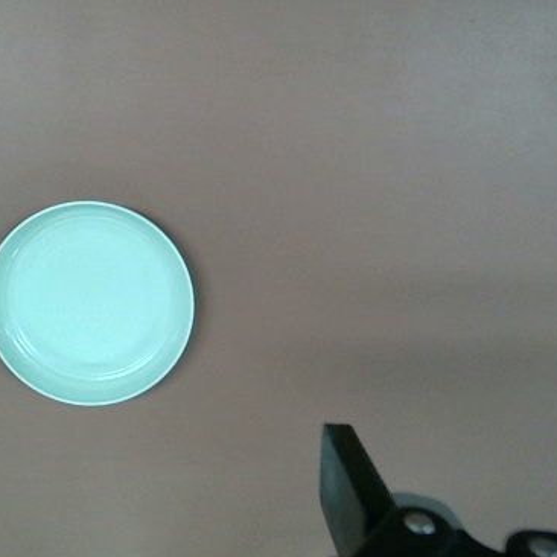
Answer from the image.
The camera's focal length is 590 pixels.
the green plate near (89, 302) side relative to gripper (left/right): left
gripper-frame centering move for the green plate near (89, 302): left: 3.4 inches, down: 2.6 inches
